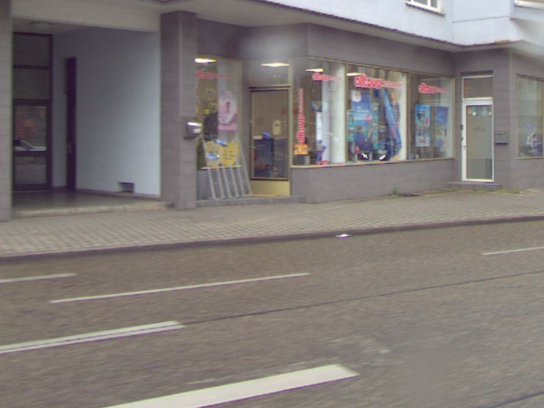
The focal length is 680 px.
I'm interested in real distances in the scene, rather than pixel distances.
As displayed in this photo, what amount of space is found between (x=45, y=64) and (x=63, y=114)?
4.16ft

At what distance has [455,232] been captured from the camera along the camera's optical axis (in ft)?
36.8

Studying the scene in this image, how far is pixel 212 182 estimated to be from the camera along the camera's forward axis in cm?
1491

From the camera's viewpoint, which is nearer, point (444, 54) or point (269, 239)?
point (269, 239)

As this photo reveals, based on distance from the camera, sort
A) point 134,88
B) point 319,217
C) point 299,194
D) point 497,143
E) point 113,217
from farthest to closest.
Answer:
point 497,143
point 299,194
point 134,88
point 319,217
point 113,217

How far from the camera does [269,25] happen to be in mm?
15101

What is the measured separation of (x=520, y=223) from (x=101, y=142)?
8.76m

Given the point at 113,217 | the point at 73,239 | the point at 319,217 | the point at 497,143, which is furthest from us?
the point at 497,143

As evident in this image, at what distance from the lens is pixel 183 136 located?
13540 mm

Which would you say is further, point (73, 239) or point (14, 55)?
point (14, 55)

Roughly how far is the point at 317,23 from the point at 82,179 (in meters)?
6.42

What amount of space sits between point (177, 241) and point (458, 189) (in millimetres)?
9913

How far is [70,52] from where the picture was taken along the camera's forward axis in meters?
16.1

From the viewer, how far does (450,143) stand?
20801mm

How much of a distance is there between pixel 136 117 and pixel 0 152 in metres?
3.36

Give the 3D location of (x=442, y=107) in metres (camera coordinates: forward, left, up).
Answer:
(20.80, -5.16, 2.85)

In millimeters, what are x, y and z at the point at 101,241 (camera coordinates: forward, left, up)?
(9982, 2520, -531)

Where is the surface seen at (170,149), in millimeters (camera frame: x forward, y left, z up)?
(13532, 2050, 1055)

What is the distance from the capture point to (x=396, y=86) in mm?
18498

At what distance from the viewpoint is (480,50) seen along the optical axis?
1992 cm

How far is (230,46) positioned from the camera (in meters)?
15.0

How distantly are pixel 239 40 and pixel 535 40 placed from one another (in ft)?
31.1

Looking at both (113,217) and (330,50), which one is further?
(330,50)
